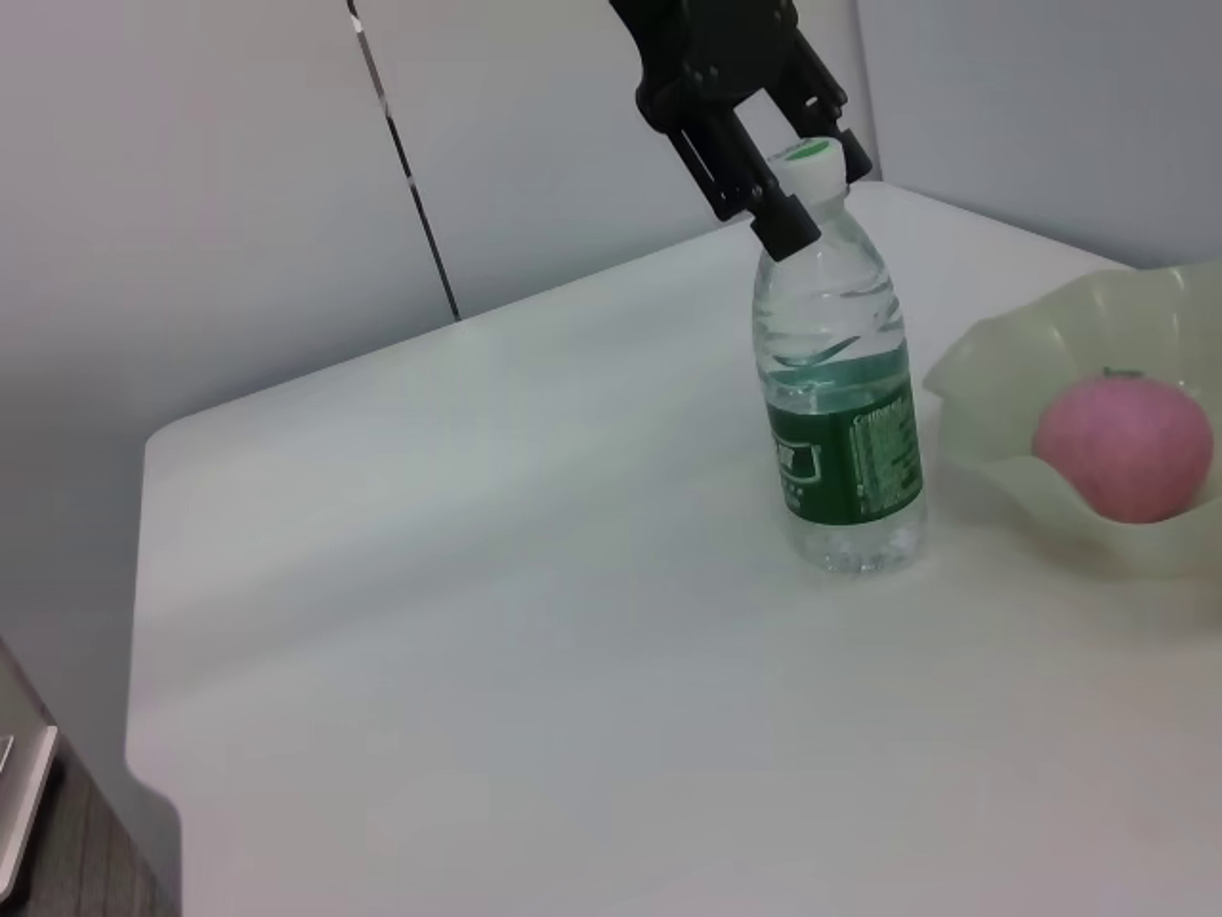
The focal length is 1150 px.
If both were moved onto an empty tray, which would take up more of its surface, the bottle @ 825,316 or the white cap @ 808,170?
the bottle

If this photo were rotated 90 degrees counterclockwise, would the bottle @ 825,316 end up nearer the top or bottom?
top

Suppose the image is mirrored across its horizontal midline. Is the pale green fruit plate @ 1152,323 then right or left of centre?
right

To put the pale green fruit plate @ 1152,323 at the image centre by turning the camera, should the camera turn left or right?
right

